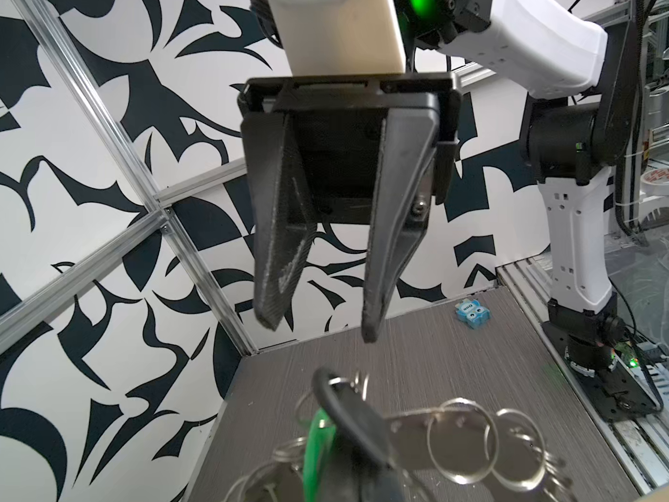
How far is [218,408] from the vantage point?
812 millimetres

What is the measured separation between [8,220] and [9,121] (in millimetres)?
160

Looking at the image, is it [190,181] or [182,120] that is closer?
[182,120]

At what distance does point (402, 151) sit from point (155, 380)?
0.734m

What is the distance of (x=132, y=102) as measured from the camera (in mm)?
708

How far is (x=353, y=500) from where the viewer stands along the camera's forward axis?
64mm

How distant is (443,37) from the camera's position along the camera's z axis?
0.215 meters

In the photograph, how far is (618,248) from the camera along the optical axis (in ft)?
2.254

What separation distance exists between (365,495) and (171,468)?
29.88 inches

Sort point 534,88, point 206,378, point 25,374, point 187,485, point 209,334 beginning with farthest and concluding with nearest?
point 209,334
point 206,378
point 187,485
point 25,374
point 534,88

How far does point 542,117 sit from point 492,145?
33.2cm

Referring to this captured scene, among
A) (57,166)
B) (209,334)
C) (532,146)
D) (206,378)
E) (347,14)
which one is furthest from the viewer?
(209,334)

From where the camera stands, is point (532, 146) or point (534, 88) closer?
point (534, 88)

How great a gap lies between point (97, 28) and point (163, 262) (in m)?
0.445

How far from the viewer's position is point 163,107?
27.77 inches

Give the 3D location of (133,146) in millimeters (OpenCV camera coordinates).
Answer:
(-442, -217, 748)

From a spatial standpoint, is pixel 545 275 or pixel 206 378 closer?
pixel 545 275

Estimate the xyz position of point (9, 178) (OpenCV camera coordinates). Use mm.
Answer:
(-498, -104, 536)

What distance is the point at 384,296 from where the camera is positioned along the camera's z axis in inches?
4.39

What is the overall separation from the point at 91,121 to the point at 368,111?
2.592 ft

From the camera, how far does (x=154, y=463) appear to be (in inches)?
24.59

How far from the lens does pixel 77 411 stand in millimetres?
537

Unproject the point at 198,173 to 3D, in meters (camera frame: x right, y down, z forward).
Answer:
(-0.306, -0.166, 0.760)
